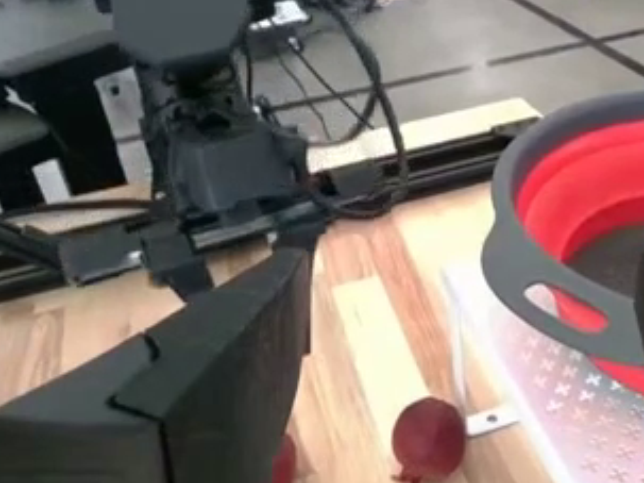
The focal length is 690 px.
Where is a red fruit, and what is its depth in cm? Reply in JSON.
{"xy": [430, 426], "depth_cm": 42.6}
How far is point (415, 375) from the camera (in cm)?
51.9
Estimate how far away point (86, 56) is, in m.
0.860
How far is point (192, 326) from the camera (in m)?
0.076
